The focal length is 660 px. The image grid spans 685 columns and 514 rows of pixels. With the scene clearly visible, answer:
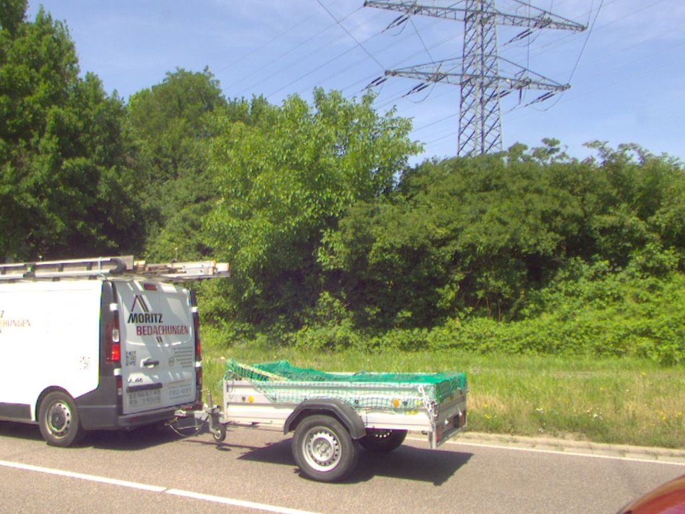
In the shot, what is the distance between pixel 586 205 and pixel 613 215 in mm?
1414

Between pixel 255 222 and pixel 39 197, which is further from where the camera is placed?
pixel 39 197

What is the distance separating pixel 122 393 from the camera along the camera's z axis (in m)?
6.93

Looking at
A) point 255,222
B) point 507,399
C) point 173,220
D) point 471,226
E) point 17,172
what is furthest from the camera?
point 173,220

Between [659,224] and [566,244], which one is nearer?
[659,224]

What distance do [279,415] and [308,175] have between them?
15560mm

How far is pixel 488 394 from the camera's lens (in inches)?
383

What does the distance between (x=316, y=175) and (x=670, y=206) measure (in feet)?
31.2

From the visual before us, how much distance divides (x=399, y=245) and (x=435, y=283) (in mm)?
1917

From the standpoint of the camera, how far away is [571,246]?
2070 centimetres

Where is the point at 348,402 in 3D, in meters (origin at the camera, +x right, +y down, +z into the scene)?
(0.05, 1.29, 6.10)

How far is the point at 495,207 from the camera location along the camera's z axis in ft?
62.5

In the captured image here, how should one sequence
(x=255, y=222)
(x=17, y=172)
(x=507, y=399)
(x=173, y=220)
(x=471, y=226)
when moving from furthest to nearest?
(x=173, y=220) → (x=17, y=172) → (x=255, y=222) → (x=471, y=226) → (x=507, y=399)

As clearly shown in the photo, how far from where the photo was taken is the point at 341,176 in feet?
64.0

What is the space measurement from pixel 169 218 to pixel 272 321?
824 cm

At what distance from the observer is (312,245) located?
20.5 m

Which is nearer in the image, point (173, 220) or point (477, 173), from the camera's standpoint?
point (477, 173)

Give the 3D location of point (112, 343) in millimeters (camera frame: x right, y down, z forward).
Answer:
(-2471, 880, 6767)

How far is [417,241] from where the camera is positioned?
58.5 feet

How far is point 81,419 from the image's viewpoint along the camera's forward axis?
274 inches

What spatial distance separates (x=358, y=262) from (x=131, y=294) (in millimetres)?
12074

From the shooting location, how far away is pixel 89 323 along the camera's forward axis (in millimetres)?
7067

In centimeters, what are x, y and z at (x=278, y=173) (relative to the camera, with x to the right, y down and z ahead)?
(-179, -220, 1824)
